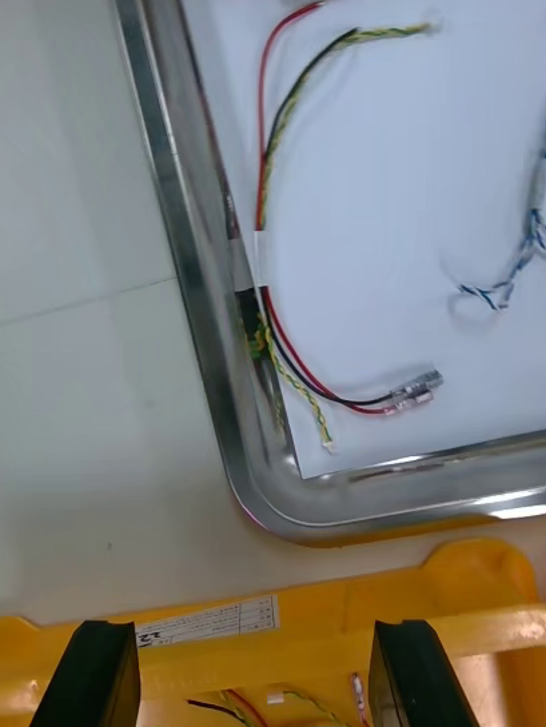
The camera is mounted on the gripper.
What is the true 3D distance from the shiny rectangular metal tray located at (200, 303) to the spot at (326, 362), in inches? distance from the shiny rectangular metal tray located at (200, 303) to the spot at (326, 362) is roughly 2.5 inches
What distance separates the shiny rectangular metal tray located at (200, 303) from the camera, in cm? Seen from the camera, the shiny rectangular metal tray located at (200, 303) lies at a depth of 21.0 centimetres.
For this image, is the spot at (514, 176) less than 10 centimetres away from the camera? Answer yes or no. No
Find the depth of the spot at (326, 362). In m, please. The z-distance from the camera to the spot at (326, 362) is 0.238 metres.
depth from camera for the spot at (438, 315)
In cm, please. Relative to the camera, the spot at (438, 315) sits at a depth of 23.0 centimetres.
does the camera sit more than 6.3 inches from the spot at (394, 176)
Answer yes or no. Yes
